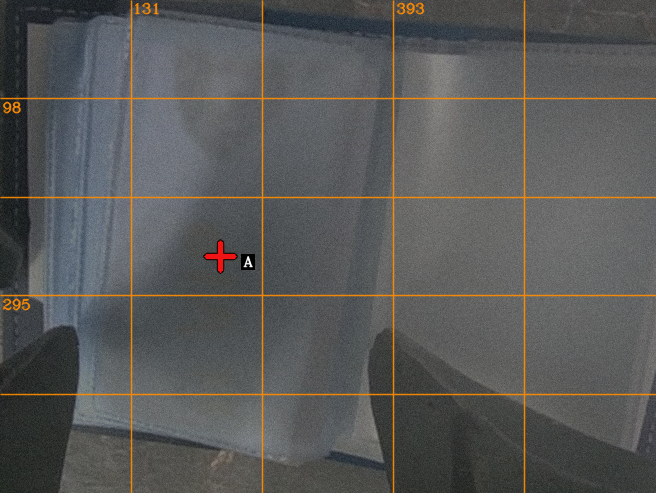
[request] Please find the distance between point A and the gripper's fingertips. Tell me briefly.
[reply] It's 0.019 m.
